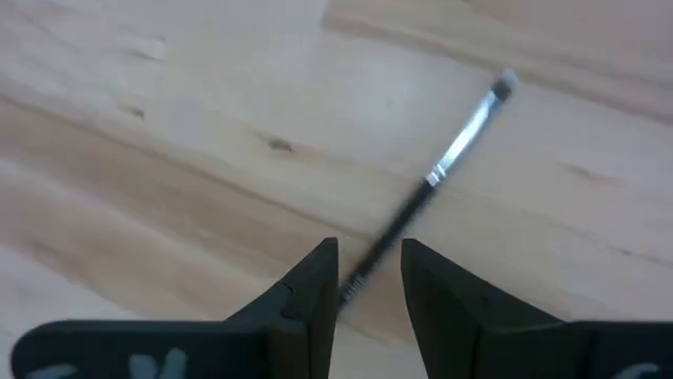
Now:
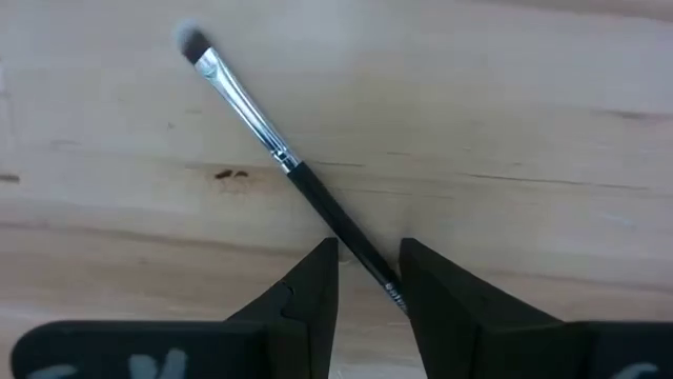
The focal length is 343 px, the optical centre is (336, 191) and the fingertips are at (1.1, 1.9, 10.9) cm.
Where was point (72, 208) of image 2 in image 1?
[169, 144]
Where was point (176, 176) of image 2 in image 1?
[246, 139]
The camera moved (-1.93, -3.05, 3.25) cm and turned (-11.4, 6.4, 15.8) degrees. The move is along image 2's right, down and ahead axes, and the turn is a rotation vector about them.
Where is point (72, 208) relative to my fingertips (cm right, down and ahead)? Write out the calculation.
In image 1: (169, 144)
Lens distortion: small
Without the rotation = (169, 144) rotated by (11.4, -6.4, -15.8) degrees = (95, 126)
Parallax in y = 126 - 208 = -82 px
Pixels from centre = 126 - 191 = -65 px
Depth = (focal length × move down - pixels from centre × move ahead) / parallax = (343 × (-3.05) - (-65) × 3.25) / (-82) = (-1046.15 - (-211.25)) / (-82) = -834.9 / (-82) = 10.2 cm
Right of the camera = (x - centre x) × depth / focal length = (72 - 336) × 10.2 / 343 = -7.9 cm
Down from the camera = (y - centre y) × depth / focal length = (208 - 191) × 10.2 / 343 = 0.5 cm
Offset = (right, down, depth) - fingertips = (-7.9, 0.5, 10.2) - (1.1, 1.9, 10.9) = (-9.0, -1.4, -0.7) cm
Between the fingers? no
